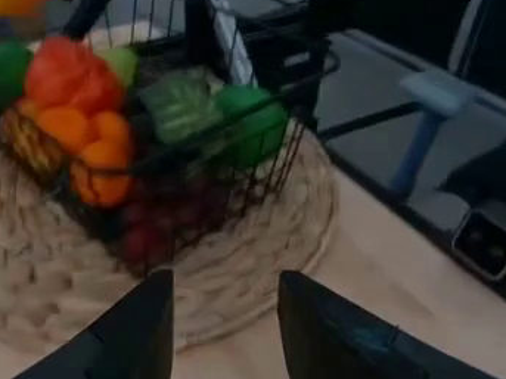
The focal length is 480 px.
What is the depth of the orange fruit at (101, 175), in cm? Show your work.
Real size: about 4.5 cm
Edges: (101, 140), (101, 205)
Size in pixels = 205 - 140 = 65 px
Depth = focal length * real size / size in pixels = 480 * 4.5 / 65 = 33.2 cm
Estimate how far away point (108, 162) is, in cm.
32.8
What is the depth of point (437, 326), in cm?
33.9
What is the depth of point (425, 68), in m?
2.548
